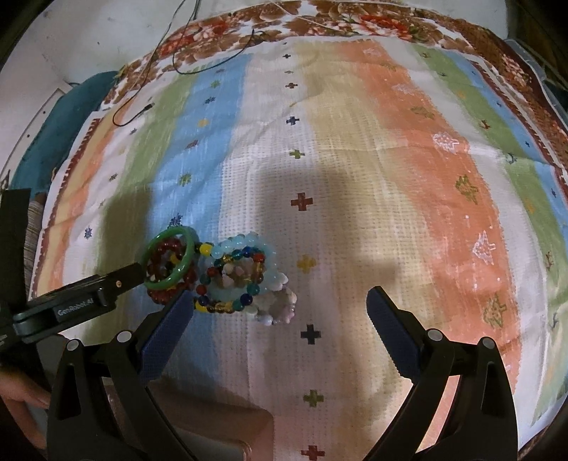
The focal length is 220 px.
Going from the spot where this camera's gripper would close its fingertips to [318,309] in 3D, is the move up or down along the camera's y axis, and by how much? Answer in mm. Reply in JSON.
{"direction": "down", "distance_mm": 24}

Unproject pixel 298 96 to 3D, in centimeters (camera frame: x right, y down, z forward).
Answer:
(2.1, -19.9, 27.5)

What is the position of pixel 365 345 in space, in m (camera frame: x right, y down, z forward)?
(0.063, 0.088, 0.145)

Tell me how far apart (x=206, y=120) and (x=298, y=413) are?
0.379 metres

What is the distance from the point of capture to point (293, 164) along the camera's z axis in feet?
0.717

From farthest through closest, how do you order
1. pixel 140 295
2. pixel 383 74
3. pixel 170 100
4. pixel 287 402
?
pixel 170 100 > pixel 383 74 > pixel 140 295 > pixel 287 402

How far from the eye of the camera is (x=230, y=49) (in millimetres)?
418

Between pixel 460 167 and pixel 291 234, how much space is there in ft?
0.706

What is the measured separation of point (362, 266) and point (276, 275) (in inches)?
2.83

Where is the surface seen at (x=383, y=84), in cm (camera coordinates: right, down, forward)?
(16.0, -23.6, 26.3)

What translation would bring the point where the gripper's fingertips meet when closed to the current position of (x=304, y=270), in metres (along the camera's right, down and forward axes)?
(0.016, -0.005, 0.047)

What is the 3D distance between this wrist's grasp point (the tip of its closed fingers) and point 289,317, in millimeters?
47

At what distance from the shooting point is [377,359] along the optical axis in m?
0.138

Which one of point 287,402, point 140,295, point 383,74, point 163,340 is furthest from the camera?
point 383,74

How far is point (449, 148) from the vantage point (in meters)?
0.196

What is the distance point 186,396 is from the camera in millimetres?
150

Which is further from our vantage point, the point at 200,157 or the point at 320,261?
the point at 200,157

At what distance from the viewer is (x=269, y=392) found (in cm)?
14.4

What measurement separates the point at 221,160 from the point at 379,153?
0.588ft

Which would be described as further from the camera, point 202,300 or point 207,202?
point 207,202

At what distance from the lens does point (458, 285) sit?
0.147m

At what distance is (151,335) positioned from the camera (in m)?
0.067

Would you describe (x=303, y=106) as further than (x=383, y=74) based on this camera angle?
No

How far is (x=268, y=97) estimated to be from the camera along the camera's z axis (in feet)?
0.939

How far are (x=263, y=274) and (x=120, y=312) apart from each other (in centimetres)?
18.6

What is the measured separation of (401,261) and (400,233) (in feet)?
0.082

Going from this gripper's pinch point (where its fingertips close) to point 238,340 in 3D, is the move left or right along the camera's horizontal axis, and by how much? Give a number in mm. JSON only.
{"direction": "left", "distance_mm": 40}
